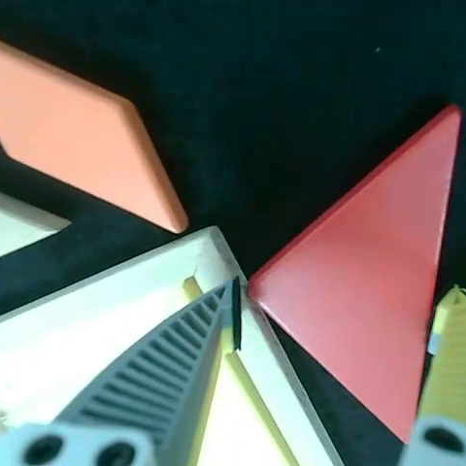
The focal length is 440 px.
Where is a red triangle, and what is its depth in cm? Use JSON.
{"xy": [367, 282], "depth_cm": 11.3}
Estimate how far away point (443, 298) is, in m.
0.12
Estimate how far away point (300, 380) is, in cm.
13.9
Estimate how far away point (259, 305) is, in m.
0.12
